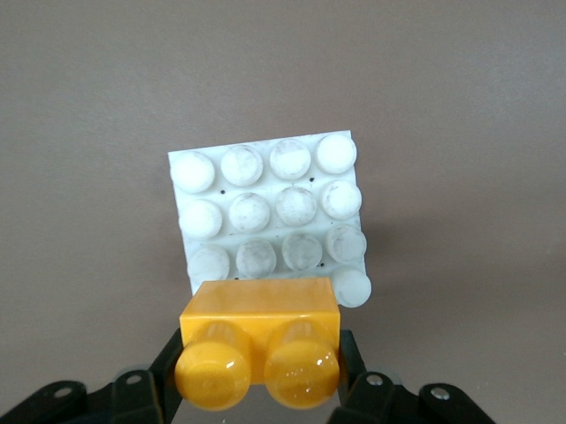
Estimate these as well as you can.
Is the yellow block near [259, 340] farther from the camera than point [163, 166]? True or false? false
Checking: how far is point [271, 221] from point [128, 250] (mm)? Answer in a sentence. Between point [271, 221] and point [128, 250], the distance is 103 mm.
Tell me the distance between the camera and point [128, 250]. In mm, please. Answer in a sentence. Relative to the camera, point [128, 250] sits at a depth of 240 mm.
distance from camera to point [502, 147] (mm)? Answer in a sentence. Looking through the camera, point [502, 147] is about 268 mm away.
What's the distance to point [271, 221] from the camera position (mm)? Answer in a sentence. From where the picture was taken, point [271, 221] is about 242 mm away.
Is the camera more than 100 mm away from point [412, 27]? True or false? true
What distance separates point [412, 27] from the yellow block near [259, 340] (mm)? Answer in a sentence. The actual distance between point [412, 27] and the yellow block near [259, 340] is close to 242 mm.
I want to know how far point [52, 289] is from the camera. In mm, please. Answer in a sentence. The image puts point [52, 289] at a depth of 236 mm.
